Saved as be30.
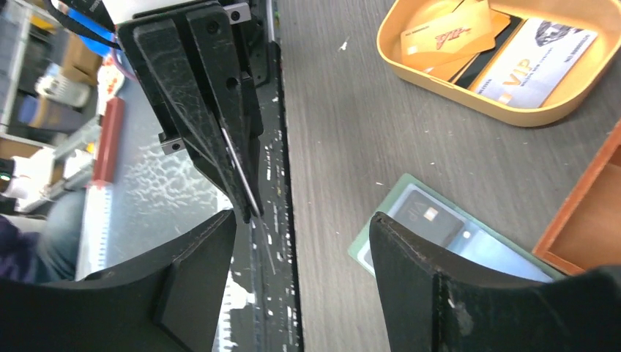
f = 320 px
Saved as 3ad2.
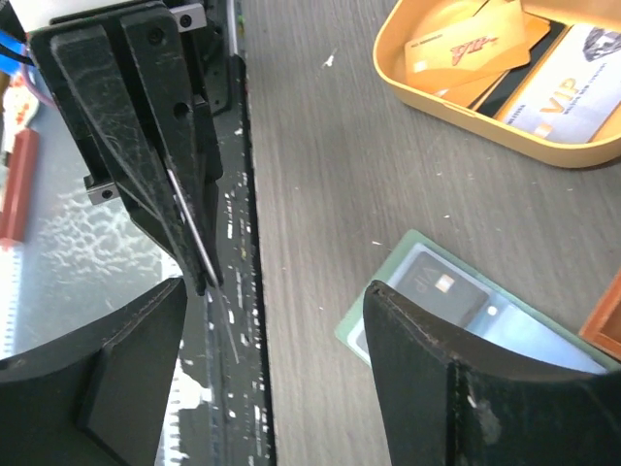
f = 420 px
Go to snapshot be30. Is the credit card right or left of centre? right
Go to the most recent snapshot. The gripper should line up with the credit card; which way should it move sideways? right
